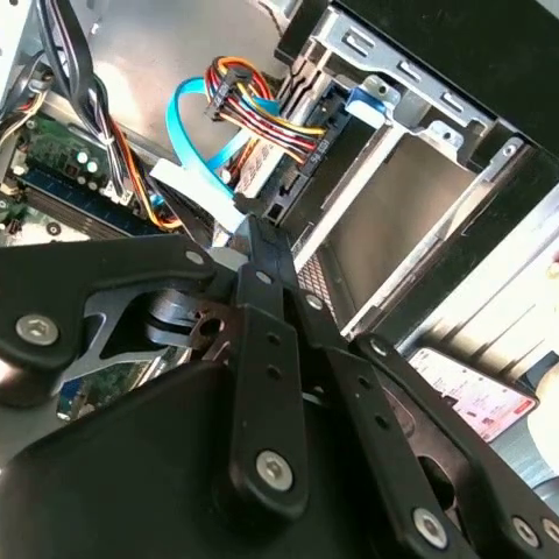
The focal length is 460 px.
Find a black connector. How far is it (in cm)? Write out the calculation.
Location: (236, 76)
Edge pixels: (208, 115), (243, 69)
Span in pixels = √((243 - 208)² + (115 - 69)²) = 58 px
True span ≈ 2.4 cm
Distance from the camera = focal length · true span / span in pixels = 460 · 2.4 / 58 = 19.0 cm
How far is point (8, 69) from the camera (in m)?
0.184
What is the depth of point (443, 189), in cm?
24.8
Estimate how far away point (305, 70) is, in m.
0.261
